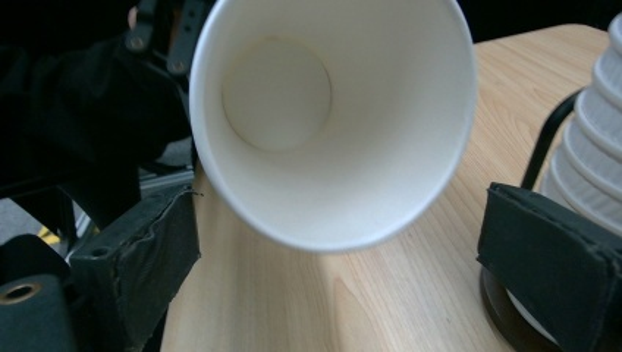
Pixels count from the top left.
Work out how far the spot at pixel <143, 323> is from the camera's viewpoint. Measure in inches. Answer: It's 2.6 inches away.
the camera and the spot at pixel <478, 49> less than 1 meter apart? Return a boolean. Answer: true
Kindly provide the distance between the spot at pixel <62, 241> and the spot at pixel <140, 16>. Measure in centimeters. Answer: Roughly 132.8 centimeters in a straight line.
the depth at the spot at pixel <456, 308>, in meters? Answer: It's roughly 0.204 meters from the lens.
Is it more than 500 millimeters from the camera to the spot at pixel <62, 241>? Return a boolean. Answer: true
